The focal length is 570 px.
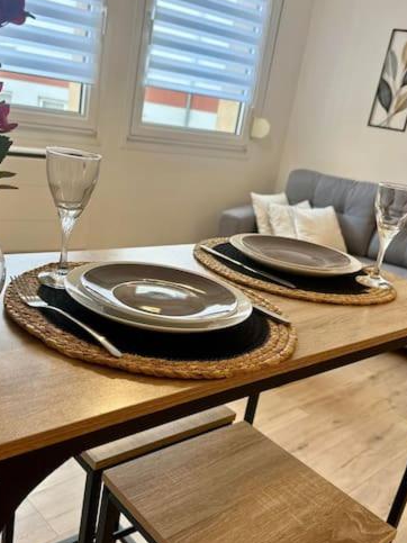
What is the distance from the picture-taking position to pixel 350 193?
379cm

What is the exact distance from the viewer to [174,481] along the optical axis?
1044mm

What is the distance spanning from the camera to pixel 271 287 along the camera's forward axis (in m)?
1.19

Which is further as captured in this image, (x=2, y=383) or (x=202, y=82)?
(x=202, y=82)

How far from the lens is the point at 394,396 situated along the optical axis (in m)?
2.83

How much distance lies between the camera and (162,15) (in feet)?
10.7

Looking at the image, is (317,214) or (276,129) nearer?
(317,214)

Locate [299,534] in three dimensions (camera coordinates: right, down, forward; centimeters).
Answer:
(17, 46, 99)

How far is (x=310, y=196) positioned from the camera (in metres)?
3.94

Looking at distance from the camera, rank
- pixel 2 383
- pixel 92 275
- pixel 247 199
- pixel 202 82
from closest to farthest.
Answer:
pixel 2 383
pixel 92 275
pixel 202 82
pixel 247 199

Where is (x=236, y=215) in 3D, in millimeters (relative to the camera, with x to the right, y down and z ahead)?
(207, -354, 3618)

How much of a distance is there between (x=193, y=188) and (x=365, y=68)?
4.62 feet

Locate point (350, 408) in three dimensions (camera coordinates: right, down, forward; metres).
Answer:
(0.68, 0.63, 2.64)

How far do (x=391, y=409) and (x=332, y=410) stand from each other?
32cm

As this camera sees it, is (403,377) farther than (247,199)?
No

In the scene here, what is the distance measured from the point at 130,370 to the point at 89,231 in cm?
276

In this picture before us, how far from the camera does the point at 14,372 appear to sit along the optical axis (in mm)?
699

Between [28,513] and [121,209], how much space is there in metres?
2.16

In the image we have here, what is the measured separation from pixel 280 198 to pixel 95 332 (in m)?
3.16

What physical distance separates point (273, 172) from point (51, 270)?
354 centimetres

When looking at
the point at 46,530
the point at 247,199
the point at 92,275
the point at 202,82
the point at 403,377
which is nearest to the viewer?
the point at 92,275

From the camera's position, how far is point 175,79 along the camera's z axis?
3469mm

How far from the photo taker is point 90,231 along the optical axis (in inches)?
135
